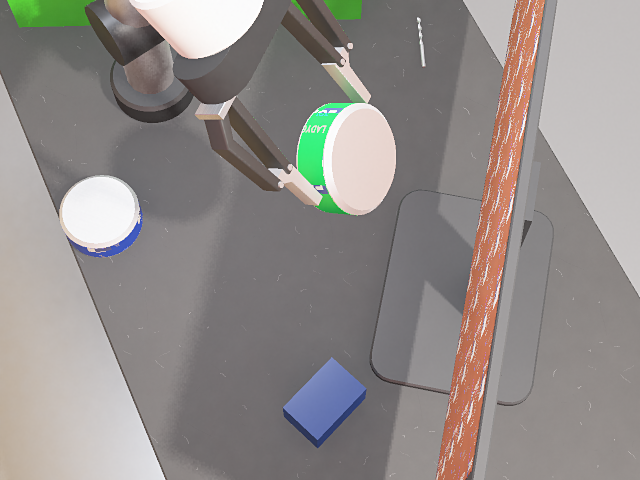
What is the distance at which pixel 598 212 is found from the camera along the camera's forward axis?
6.754ft

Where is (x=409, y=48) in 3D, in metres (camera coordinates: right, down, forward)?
(0.104, -0.222, 1.344)

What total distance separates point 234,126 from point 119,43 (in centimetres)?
39.4

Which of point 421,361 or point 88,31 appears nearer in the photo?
point 421,361

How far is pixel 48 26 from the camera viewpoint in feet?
4.45

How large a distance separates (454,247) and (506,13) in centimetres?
109.0

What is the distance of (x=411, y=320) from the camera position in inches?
47.62

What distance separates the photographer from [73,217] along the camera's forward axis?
4.026 ft

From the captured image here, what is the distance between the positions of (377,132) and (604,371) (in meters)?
0.46

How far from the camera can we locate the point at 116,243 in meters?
1.22

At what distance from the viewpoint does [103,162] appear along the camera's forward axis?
50.79 inches

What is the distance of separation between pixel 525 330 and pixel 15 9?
0.68 metres

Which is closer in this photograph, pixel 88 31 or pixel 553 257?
pixel 553 257

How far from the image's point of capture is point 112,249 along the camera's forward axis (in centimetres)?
122.9

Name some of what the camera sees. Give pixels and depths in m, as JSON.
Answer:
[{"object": "monitor", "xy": [444, 266], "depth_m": 1.232}]

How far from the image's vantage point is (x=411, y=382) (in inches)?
46.64

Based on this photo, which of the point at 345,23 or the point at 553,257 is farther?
the point at 345,23

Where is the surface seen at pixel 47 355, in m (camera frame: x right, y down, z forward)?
(-0.461, 0.195, 1.962)
